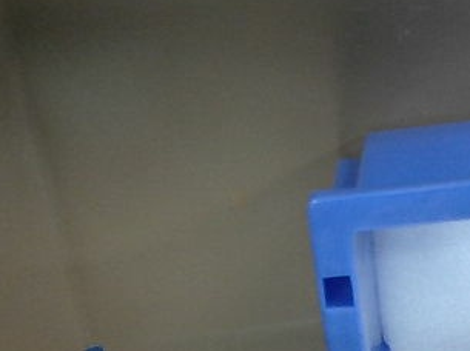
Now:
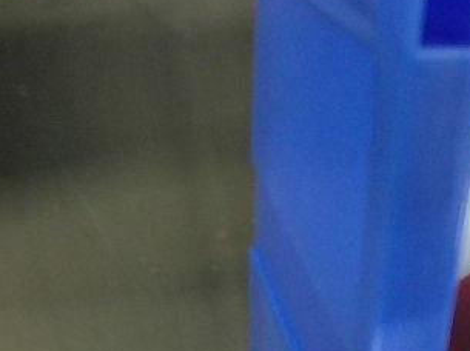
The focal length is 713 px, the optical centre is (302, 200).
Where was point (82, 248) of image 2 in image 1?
out of view
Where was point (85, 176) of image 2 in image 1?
out of view
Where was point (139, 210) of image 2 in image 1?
out of view
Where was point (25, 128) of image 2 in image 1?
out of view
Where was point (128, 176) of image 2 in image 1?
out of view
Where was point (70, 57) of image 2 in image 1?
out of view
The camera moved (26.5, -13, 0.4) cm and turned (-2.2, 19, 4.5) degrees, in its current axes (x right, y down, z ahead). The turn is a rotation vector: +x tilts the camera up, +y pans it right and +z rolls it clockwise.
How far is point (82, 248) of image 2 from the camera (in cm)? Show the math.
Same point in image 1: out of view, so can't triangulate
Estimated depth ~ 35.6 cm
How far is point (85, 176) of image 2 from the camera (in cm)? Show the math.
Same point in image 1: out of view, so can't triangulate
Estimated depth ~ 34.6 cm
